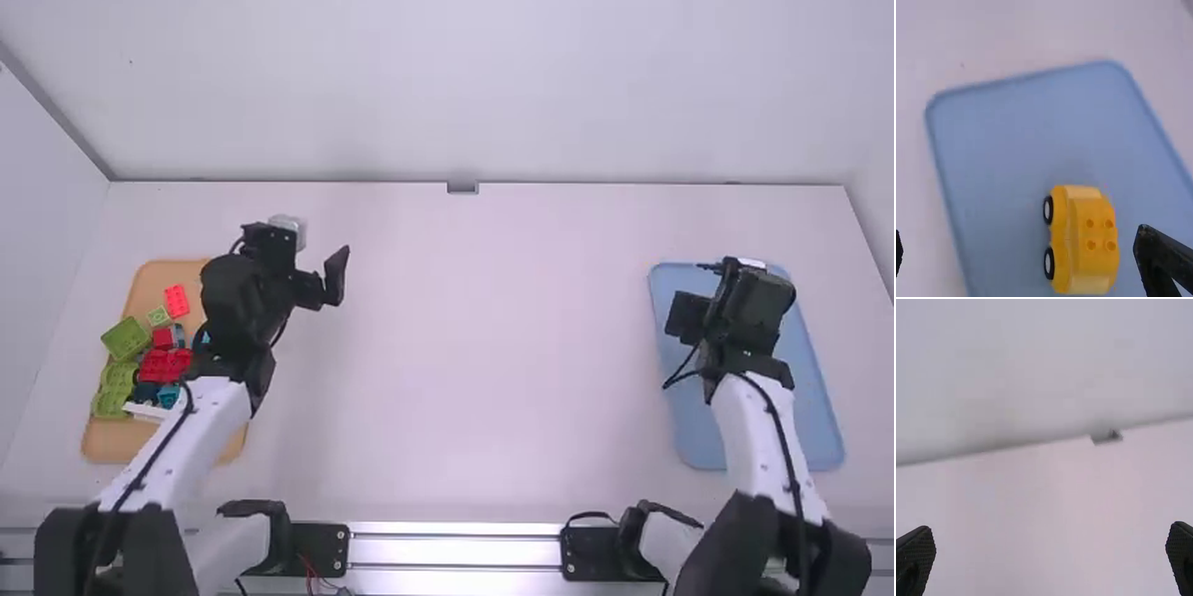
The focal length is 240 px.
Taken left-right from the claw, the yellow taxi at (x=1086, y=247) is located 4.9 cm right.
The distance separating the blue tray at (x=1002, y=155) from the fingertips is 16.3 cm.
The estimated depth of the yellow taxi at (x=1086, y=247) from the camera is 17.2 cm.
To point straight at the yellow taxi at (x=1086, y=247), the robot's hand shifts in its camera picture down.
